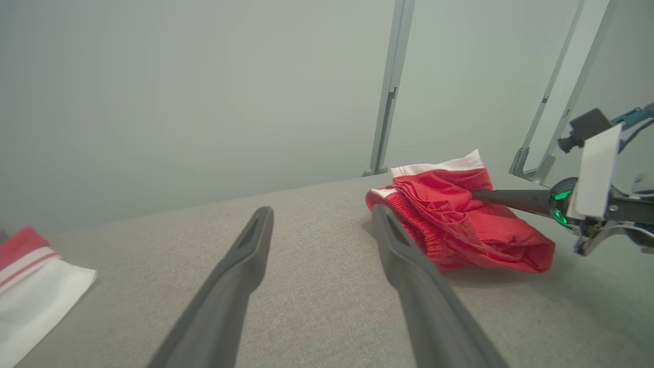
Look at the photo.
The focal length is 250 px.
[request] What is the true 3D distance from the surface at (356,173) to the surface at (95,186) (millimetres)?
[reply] That's roughly 679mm.
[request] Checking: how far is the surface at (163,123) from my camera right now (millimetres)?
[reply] 529mm.
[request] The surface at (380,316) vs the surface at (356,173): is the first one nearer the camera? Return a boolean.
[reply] True
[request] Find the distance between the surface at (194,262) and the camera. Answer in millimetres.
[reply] It's 246mm away.
